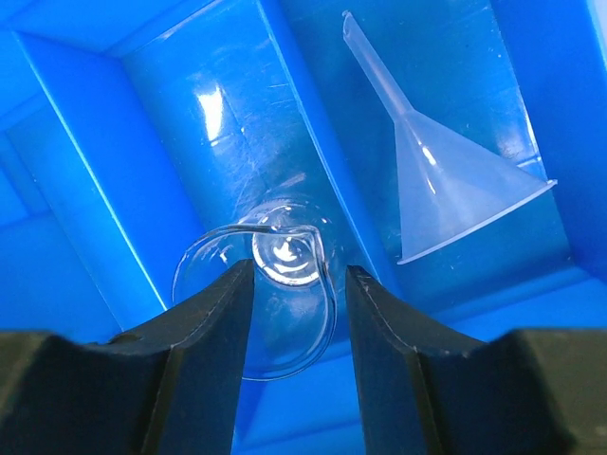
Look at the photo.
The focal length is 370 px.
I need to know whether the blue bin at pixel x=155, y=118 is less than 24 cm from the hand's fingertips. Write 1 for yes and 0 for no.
1
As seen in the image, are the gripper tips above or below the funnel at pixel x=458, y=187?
In the image, the gripper tips are below the funnel at pixel x=458, y=187.
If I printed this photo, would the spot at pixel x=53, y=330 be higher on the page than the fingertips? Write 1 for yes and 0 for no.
0.
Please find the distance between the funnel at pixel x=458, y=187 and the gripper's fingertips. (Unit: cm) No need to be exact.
About 8 cm from the funnel at pixel x=458, y=187.
